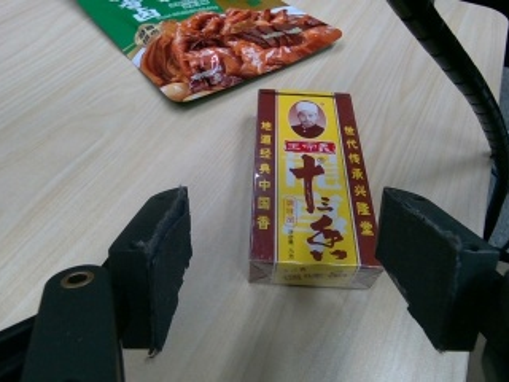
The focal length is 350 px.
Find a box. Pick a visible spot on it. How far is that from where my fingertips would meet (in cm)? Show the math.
Where the fingertips would meet: pixel (283, 214), depth ≈ 11.4 cm
Box: pixel (314, 190), depth ≈ 17.0 cm
Forward = object depth - fingertip depth = 17.0 - 11.4 = 5.6 cm
Right of the fingertips ≈ 2.0 cm
Down from the fingertips ≈ -0.8 cm
Total distance = √(forward² + right² + down²) = √(5.6² + 2.0² + (-0.8)²) = 6.0 cm
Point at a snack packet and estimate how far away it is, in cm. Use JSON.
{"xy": [225, 35], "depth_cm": 27.8}
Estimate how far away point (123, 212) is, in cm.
18.6
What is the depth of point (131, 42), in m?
0.277
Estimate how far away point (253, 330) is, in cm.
15.3
